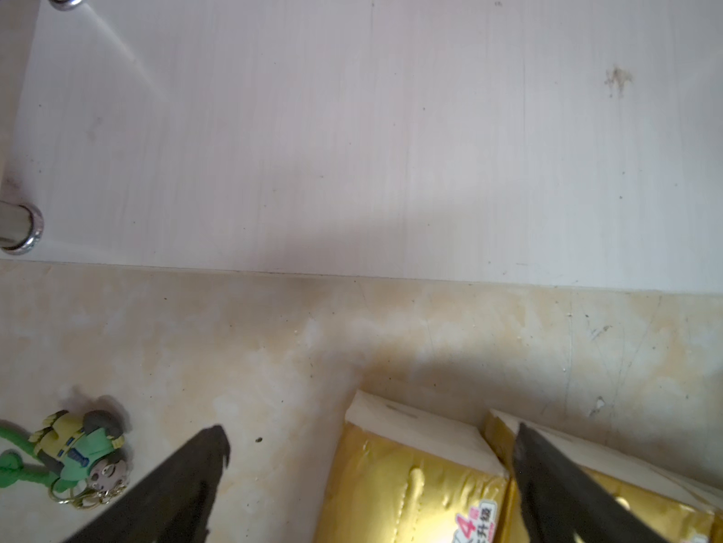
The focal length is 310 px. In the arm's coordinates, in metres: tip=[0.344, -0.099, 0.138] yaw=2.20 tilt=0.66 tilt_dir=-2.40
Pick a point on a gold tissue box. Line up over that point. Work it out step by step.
Gold tissue box: pixel (419, 477)
Spot straight below the gripper: (379, 380)
Gap right in the image: about 0.021 m
Gap up in the image: about -0.031 m
Image right, in the arm's axes = (cos(yaw), sin(yaw)) = (cos(2.20), sin(2.20)) = (-0.589, 0.808)
Image up, in the arm's axes = (-sin(yaw), cos(yaw)) = (-0.808, -0.589)
Move = gap right * image right + gap up * image up = 0.021 * (-0.589, 0.808) + (-0.031) * (-0.808, -0.589) = (0.013, 0.035) m
Goal = tip + move = (0.344, -0.099) + (0.013, 0.035) = (0.357, -0.064) m
Length of the move = sqrt(0.013^2 + 0.035^2) = 0.037 m
Lined up to begin with (within 0.02 m)? 0.037 >= 0.02, so no
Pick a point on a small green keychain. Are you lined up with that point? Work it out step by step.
Small green keychain: pixel (75, 446)
Spot straight below the gripper: (379, 380)
Gap right in the image: about -0.215 m
Gap up in the image: about -0.041 m
Image right, in the arm's axes = (cos(yaw), sin(yaw)) = (cos(2.20), sin(2.20)) = (-0.589, 0.808)
Image up, in the arm's axes = (-sin(yaw), cos(yaw)) = (-0.808, -0.589)
Move = gap right * image right + gap up * image up = -0.215 * (-0.589, 0.808) + (-0.041) * (-0.808, -0.589) = (0.160, -0.150) m
Goal = tip + move = (0.344, -0.099) + (0.160, -0.150) = (0.504, -0.249) m
Length of the move = sqrt(0.160^2 + (-0.150)^2) = 0.219 m
Lined up (within 0.02 m)? 0.219 >= 0.02, so no
